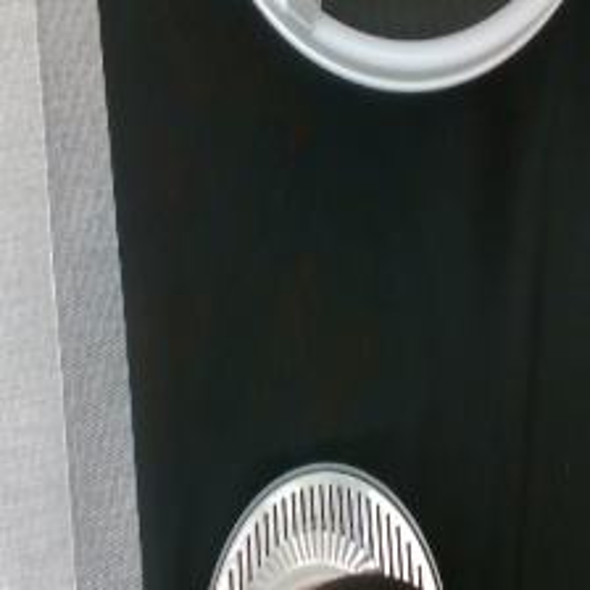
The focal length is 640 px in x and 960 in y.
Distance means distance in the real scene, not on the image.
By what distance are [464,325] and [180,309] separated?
0.618 ft

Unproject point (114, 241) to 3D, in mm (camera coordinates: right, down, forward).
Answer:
(-125, -24, 426)

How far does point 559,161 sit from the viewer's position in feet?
1.451

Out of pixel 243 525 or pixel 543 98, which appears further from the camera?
pixel 543 98

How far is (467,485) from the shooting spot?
0.422m

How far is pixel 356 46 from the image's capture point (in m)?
0.425

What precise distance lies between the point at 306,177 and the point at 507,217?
0.446 feet

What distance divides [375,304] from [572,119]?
160 mm

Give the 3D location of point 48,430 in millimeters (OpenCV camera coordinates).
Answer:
(-163, 57, 416)

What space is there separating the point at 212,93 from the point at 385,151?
0.394 ft

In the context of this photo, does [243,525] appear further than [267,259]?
No

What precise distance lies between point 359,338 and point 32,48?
25.2cm

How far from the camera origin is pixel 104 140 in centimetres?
43.2

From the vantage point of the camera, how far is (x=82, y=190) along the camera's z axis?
16.88 inches

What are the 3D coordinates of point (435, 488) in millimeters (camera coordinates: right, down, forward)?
(85, 83, 421)

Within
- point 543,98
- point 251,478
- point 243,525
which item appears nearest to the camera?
point 243,525

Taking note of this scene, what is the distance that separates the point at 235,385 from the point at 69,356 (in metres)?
0.107

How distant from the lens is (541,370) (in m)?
0.430

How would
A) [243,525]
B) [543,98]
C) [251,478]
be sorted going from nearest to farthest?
[243,525] < [251,478] < [543,98]

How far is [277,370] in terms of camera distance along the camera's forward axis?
42.4 cm

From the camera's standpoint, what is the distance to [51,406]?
417 mm

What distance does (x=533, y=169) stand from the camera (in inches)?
17.36
